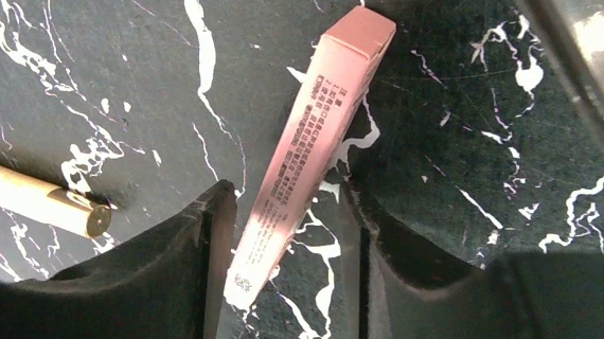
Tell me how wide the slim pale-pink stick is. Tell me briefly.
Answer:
For the slim pale-pink stick, the width is 1.5 centimetres.
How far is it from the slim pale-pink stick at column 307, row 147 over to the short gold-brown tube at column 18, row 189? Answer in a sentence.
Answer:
Between the slim pale-pink stick and the short gold-brown tube, the distance is 18.4 centimetres.
